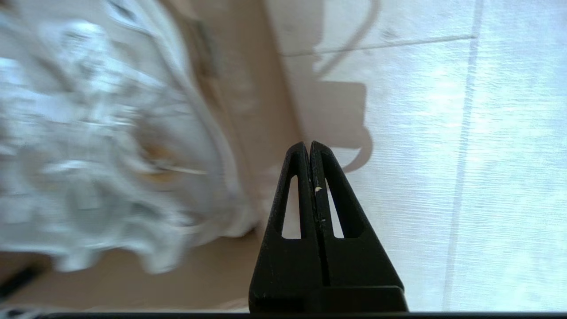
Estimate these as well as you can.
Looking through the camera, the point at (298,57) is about 19.1 cm away.
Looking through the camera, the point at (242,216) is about 21.6 cm away.
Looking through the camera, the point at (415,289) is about 26.0 cm away.
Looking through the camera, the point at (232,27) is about 17.8 cm away.
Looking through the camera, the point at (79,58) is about 19.1 cm away.
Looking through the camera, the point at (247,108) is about 19.3 cm away.
